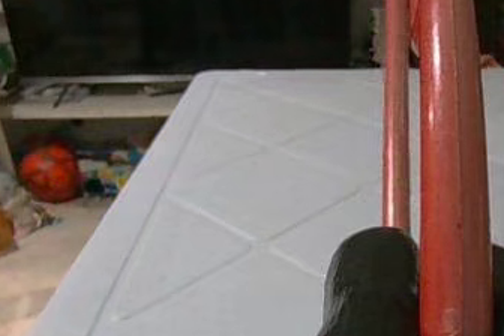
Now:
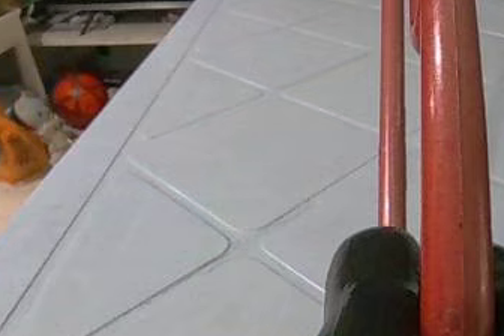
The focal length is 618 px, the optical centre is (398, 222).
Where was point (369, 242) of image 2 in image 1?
on the gripper
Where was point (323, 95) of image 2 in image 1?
[315, 258]
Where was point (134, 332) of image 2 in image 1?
out of view
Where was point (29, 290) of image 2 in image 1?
out of view
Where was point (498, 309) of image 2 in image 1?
on the gripper
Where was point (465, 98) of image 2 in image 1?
on the gripper
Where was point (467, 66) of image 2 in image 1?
on the gripper
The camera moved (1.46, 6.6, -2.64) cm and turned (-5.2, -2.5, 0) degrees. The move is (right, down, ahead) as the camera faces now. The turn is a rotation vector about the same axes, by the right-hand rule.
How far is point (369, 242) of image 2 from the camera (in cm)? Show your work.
Same point in image 1: it moves with the camera, so can't triangulate
Depth ≈ 8.6 cm
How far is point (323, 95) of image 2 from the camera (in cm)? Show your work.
Same point in image 1: (315, 258)
Lens distortion: small
With the camera's turn undone = (315, 258) rotated by (5.2, 2.5, 0) degrees = (342, 202)
Disparity in y = 202 − 95 = 107 px
Pixels from centre = 202 − 222 = -20 px
Depth = (focal length × move down − pixels from centre × move ahead) ÷ disparity = (618 × 6.6 − (-20) × (-2.64)) ÷ 107 = (4078.8 − 52.8) ÷ 107 = 4026 ÷ 107 = 37.6 cm
